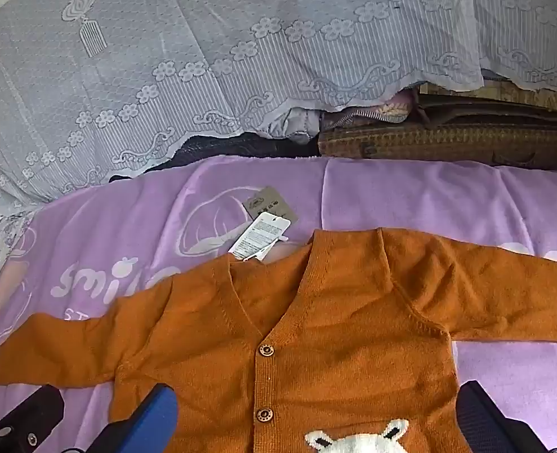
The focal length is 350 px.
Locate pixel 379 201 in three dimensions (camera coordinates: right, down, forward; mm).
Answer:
(117, -31, 395)

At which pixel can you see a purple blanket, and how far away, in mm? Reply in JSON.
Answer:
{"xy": [541, 384], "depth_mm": 189}

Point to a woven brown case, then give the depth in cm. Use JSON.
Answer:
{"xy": [485, 136], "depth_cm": 51.4}

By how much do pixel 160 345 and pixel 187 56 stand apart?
20.44 inches

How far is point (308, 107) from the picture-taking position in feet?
1.937

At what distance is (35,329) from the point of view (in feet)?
1.151

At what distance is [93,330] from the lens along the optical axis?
37.5 cm

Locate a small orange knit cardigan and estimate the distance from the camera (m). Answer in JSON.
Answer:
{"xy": [316, 355], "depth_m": 0.268}

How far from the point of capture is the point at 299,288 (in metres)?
0.328

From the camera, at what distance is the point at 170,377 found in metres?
0.285

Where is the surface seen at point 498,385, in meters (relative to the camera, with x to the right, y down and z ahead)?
(0.167, 0.116, 0.203)

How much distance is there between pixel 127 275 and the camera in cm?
44.7

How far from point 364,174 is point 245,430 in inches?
13.32

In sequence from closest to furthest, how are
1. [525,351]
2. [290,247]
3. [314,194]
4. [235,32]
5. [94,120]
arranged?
1. [525,351]
2. [290,247]
3. [314,194]
4. [235,32]
5. [94,120]

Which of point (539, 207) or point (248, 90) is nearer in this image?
point (539, 207)

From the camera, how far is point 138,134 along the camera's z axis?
0.692m

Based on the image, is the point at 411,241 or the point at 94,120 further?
the point at 94,120

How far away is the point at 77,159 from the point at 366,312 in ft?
2.518

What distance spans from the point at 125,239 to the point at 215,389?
32.8 cm

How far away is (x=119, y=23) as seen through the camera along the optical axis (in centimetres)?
55.1
